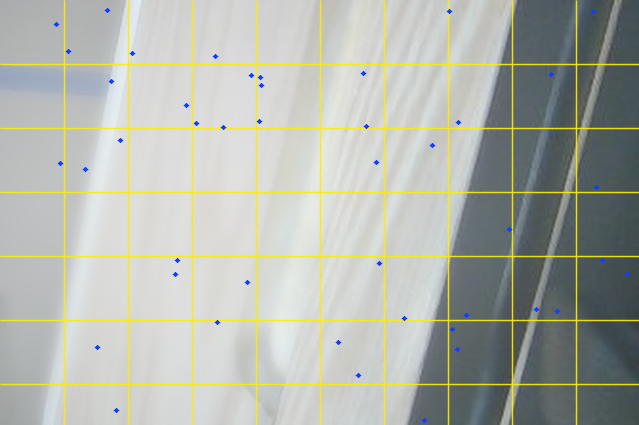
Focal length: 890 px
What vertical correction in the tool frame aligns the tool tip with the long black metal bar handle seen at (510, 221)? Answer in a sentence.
In the tool frame, the up-or-down offset from the tool line to the long black metal bar handle seen at (510, 221) is 1.1 inches up.
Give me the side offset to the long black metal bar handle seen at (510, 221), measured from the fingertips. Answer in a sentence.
The lateral move that lines the hand up with the long black metal bar handle seen at (510, 221) is 1.3 inches right.
